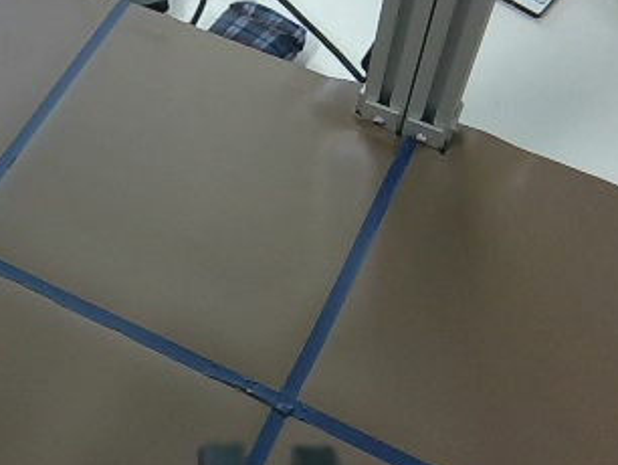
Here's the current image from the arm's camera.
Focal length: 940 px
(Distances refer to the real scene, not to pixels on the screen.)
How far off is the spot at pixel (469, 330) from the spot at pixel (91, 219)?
roughly 9.8 in
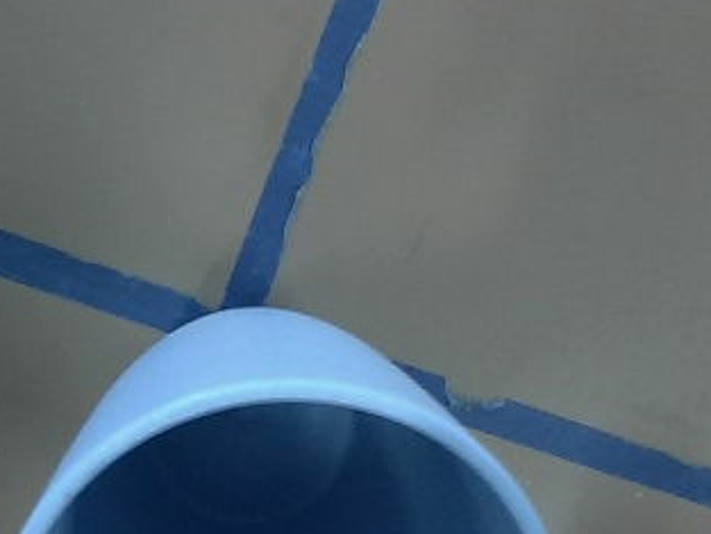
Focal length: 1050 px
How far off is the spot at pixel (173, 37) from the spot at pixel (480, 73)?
roughly 2.8 in
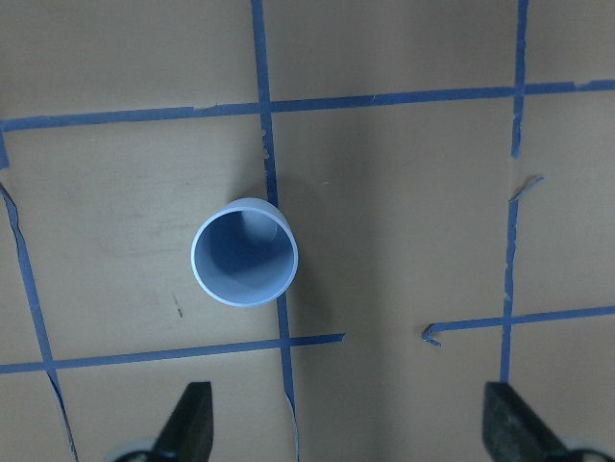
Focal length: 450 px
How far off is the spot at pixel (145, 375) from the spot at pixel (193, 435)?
roughly 14.9 in
